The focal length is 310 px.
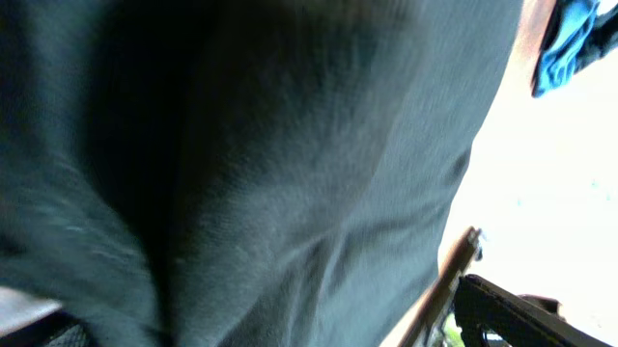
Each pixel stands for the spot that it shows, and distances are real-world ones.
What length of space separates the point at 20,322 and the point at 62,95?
0.053 m

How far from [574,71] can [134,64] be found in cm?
78.4

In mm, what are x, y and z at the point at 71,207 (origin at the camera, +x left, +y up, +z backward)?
(52, -7, -68)

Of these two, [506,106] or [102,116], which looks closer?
[102,116]

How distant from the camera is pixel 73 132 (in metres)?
0.064

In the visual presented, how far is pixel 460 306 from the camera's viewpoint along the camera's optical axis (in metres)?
0.093

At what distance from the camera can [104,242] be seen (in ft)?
0.243

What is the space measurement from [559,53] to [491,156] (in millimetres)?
248

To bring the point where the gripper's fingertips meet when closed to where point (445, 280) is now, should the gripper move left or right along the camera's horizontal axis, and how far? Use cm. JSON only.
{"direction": "right", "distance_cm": 22.9}

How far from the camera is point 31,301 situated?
0.071 meters

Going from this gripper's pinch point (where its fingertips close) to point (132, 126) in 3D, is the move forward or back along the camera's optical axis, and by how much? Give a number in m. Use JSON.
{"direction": "back", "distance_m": 0.023}

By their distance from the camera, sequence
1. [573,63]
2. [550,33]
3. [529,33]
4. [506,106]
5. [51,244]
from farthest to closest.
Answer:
1. [573,63]
2. [550,33]
3. [506,106]
4. [529,33]
5. [51,244]

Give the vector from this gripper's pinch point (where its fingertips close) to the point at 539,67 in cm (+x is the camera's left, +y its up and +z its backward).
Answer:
(-41.5, 22.6, -46.7)

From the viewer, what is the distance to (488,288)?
0.080 meters

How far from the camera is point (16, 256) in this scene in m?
0.065

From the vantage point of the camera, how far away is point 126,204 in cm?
7.6

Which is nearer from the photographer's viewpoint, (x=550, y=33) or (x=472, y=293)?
(x=472, y=293)

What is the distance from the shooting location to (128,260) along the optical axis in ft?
0.258

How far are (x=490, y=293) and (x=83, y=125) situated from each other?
102 mm

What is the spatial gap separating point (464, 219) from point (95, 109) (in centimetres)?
53.1

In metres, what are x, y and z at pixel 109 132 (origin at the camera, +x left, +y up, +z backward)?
(0.044, 0.009, -0.069)

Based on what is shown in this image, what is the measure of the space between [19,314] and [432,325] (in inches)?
20.53

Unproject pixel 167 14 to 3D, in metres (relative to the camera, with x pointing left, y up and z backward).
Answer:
(0.032, 0.036, -0.069)

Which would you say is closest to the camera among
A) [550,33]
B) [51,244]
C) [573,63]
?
[51,244]

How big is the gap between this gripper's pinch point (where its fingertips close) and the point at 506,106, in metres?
0.475

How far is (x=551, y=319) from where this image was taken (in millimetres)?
64

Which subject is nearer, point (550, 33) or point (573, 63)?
point (550, 33)
